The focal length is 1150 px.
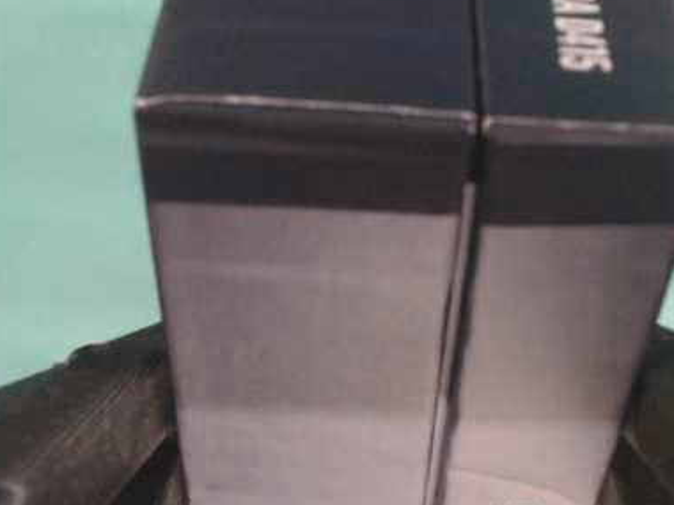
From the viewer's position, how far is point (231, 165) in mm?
95

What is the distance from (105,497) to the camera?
0.375 feet

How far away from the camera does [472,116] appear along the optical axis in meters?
0.09

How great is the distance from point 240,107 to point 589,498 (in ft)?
0.22

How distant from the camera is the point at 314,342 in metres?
0.11

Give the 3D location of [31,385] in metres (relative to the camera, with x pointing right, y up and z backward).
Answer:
(-0.031, -0.014, -0.119)

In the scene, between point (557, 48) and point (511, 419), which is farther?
point (511, 419)

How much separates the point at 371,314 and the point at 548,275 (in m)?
0.02

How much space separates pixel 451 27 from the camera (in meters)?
0.10

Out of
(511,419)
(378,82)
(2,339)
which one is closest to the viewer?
(378,82)

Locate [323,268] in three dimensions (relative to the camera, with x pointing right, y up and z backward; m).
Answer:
(-0.001, -0.001, -0.103)

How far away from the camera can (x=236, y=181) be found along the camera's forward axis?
3.79 inches

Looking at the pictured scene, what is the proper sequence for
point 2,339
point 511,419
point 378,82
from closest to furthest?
1. point 378,82
2. point 511,419
3. point 2,339

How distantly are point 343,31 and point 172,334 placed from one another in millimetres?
33

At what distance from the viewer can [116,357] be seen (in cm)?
12.9

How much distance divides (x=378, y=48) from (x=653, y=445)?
0.172 ft

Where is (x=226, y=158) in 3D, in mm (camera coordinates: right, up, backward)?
(-9, 8, -95)

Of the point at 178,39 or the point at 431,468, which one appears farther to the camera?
the point at 431,468

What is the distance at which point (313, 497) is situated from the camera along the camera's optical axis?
13.0 centimetres

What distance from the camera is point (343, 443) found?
12.2 centimetres

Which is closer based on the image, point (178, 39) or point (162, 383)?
point (178, 39)

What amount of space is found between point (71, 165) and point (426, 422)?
337 millimetres

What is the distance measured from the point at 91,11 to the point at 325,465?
0.32 meters
